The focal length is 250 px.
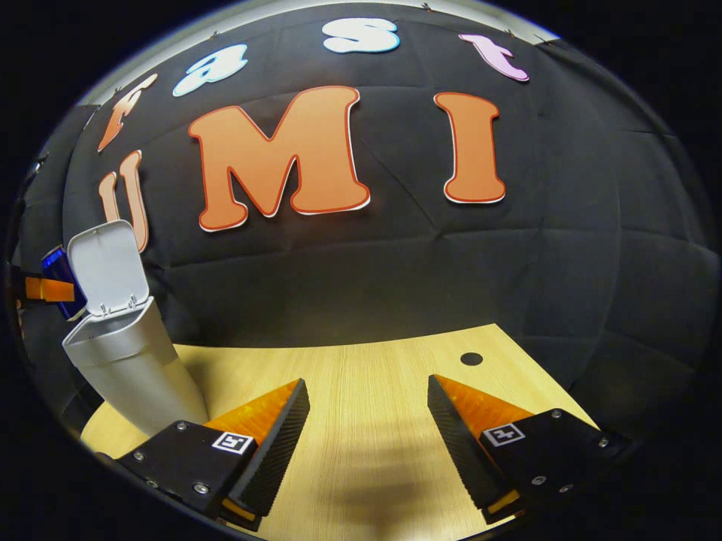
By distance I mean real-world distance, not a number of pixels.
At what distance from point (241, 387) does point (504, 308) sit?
80.7 cm

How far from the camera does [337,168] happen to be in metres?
0.485

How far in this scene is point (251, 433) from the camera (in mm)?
76

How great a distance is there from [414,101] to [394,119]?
0.275 feet

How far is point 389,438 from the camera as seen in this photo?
32.9 centimetres

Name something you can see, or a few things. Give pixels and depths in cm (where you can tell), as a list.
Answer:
- wooden table [365, 451]: 30.1 cm
- can [59, 272]

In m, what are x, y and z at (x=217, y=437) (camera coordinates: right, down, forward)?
(-0.058, 0.076, 0.061)

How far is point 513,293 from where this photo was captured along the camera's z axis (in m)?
0.651

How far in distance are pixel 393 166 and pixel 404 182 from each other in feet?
0.160

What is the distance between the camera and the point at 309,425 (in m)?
0.370

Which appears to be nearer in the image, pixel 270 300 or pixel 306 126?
pixel 306 126

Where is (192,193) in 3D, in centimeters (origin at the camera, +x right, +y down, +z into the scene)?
(-42.2, -22.4, 47.2)

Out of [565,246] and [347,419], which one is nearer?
[347,419]

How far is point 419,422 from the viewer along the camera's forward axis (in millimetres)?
362

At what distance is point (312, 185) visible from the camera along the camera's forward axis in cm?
49.5

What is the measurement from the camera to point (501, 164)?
49.5 cm

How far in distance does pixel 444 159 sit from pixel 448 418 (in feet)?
1.889
